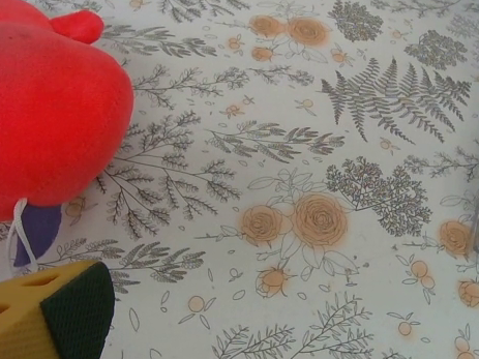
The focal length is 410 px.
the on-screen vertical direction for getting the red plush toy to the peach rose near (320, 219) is down
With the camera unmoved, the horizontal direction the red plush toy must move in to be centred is right.
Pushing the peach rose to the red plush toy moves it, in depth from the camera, closer
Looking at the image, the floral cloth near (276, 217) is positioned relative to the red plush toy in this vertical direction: down.
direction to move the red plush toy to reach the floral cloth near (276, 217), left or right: right
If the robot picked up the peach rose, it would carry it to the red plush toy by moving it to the left in the frame.
